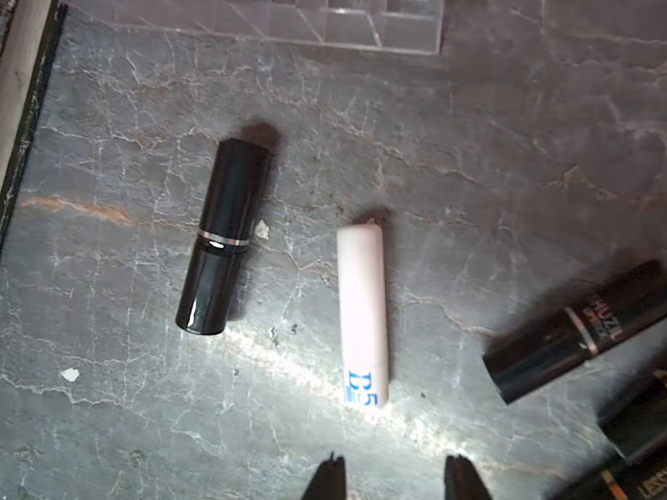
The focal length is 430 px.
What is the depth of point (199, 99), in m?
0.186
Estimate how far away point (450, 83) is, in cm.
17.4
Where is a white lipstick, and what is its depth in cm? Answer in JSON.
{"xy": [361, 317], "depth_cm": 17.1}
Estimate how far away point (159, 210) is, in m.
0.192
